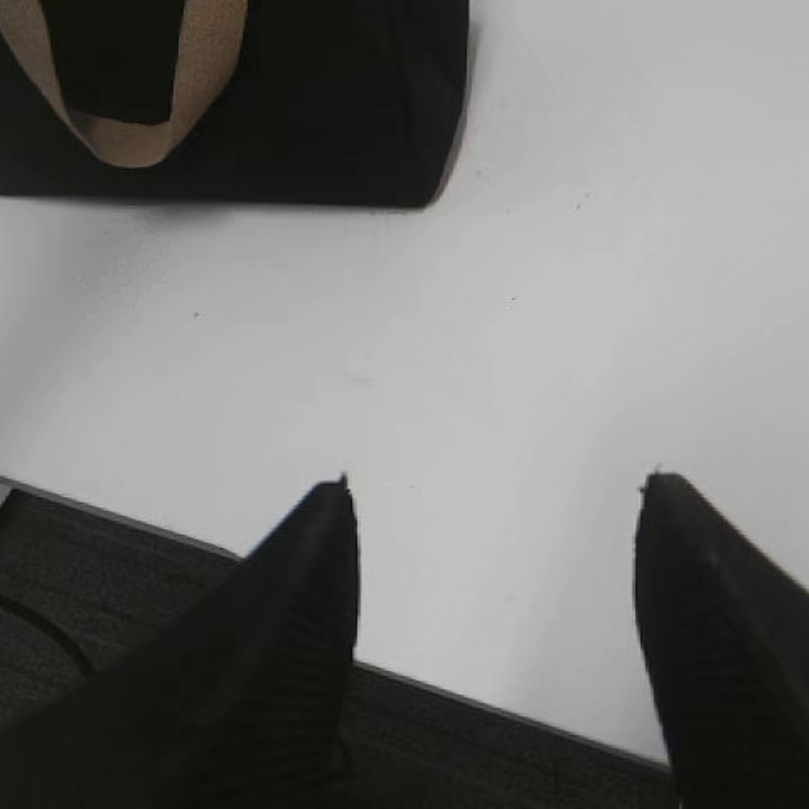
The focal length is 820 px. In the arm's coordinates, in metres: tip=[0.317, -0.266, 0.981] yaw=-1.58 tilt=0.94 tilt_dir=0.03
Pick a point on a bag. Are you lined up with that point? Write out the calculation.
Bag: at (219, 101)
Where the gripper would land if it went straight down: (519, 724)
Error right in the picture ≈ -0.125 m
Error up in the picture ≈ 0.250 m
Picture right, in the arm's axes = (cos(yaw), sin(yaw)) = (cos(-1.58), sin(-1.58)) = (-0.009, -1.000)
Picture up, in the arm's axes = (-sin(yaw), cos(yaw)) = (1.000, -0.009)
Move = error right × picture right + error up × picture up = -0.125 × (-0.009, -1.000) + 0.250 × (1.000, -0.009) = (0.251, 0.123) m
New position = tip + move = (0.317, -0.266) + (0.251, 0.123) = (0.568, -0.143) m
Length of the move = √(0.251² + 0.123²) = 0.280 m
Lined up (within 0.02 m)? 0.280 ≥ 0.02, so no
